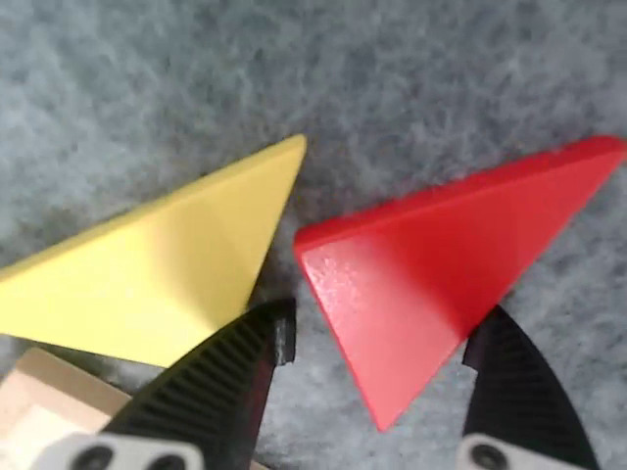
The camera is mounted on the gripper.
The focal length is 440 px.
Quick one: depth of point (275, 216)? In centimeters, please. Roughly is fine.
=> 10
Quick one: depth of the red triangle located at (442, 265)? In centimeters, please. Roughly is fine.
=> 10
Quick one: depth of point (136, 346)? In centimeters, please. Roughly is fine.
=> 12
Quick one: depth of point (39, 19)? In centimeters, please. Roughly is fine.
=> 9
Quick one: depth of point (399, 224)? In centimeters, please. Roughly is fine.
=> 9
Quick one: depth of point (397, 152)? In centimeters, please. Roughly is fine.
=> 10
